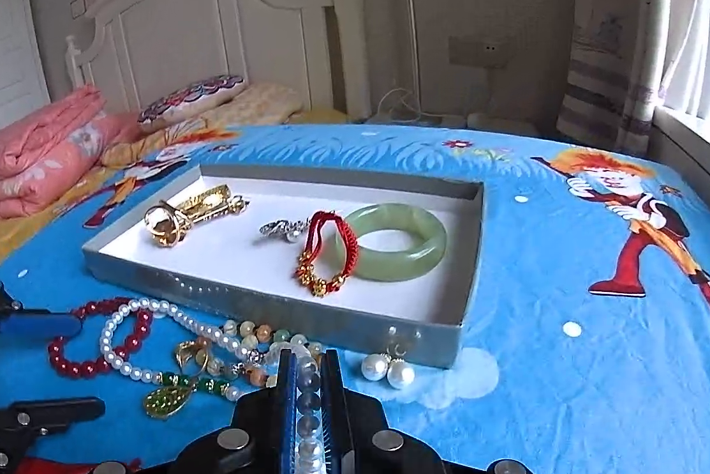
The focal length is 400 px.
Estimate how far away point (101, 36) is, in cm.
143.8
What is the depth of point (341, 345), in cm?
21.1
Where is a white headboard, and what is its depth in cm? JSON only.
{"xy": [196, 16], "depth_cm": 121.5}
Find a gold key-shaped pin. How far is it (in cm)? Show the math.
Pixel: (167, 223)
Opposite edges: (149, 232), (230, 191)
Apparent span = √((230 − 149)² + (232 − 191)²) = 91 px
Real span ≈ 8.3 cm
Depth = focal length × real span / apparent span = 400 × 8.3 / 91 = 36.5 cm
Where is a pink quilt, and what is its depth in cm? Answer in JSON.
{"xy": [29, 163], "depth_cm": 92.7}
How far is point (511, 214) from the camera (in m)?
0.30
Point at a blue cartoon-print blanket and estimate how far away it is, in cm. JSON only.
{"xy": [628, 359], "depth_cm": 16.4}
